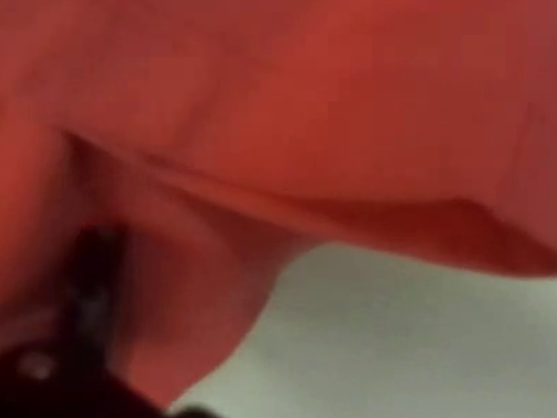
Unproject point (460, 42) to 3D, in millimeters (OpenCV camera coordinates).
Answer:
(25, -24, 144)

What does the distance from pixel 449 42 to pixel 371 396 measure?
7.0cm

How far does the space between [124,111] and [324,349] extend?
6.9 cm

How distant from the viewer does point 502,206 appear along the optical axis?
0.456 feet

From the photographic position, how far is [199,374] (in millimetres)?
166

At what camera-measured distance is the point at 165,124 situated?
0.134 metres

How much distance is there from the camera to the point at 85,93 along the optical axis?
0.128 meters

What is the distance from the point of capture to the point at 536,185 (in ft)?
0.470

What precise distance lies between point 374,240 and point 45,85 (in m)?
0.050

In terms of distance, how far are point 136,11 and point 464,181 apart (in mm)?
49

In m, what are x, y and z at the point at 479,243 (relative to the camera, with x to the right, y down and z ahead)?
(0.028, 0.005, 0.147)

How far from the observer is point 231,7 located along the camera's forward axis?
0.449 ft

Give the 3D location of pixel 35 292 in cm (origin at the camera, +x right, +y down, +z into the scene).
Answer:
(-3.6, 1.2, 15.0)

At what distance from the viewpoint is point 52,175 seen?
0.469ft

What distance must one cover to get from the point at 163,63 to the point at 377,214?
0.037 metres

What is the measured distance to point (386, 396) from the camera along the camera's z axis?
7.32 inches

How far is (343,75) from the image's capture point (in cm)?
14.1

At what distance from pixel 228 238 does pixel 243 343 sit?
31 millimetres
